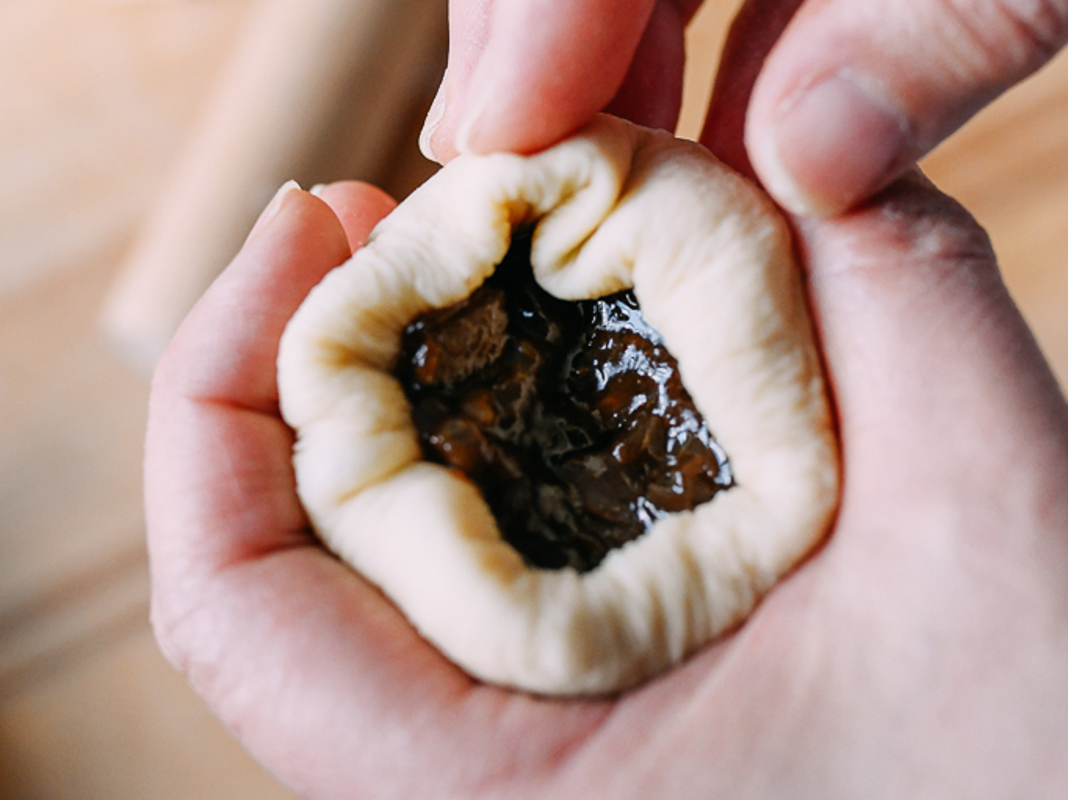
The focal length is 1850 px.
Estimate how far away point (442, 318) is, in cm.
19.8
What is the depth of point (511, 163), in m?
0.19
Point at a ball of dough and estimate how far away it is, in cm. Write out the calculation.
Pixel: (573, 254)
Edges: (431, 641), (716, 160)
Apparent span = √((716 − 431)² + (641 − 160)²) = 559 px
Real span ≈ 5.8 cm
Depth = focal length × real span ÷ apparent span = 1850 × 5.8 ÷ 559 = 19.2 cm
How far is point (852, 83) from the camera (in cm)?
18.0
